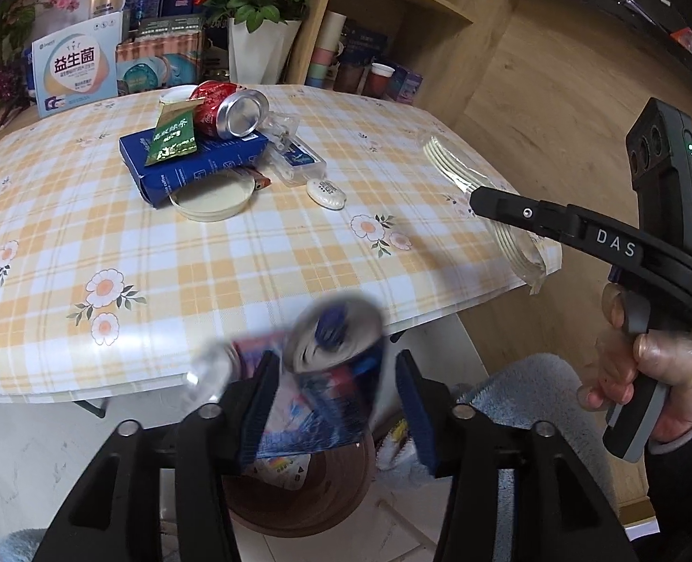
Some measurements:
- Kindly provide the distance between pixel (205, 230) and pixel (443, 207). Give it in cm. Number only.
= 31.8
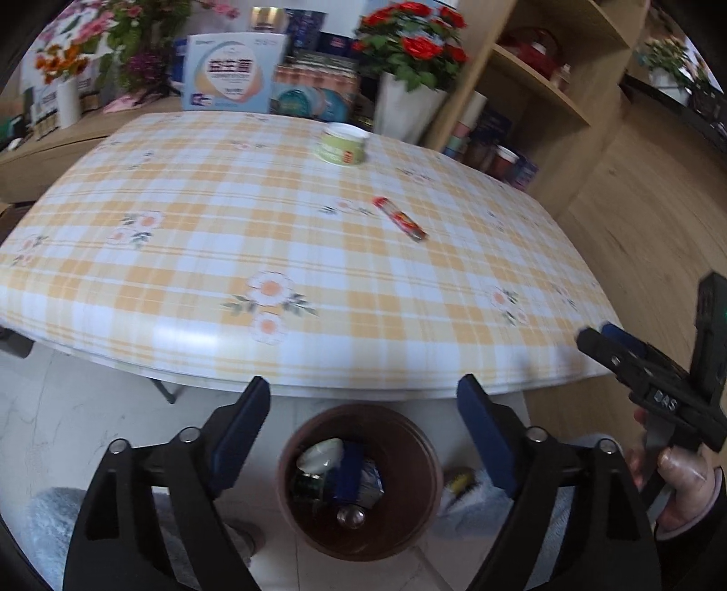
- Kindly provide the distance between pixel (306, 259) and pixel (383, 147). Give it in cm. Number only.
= 40.8
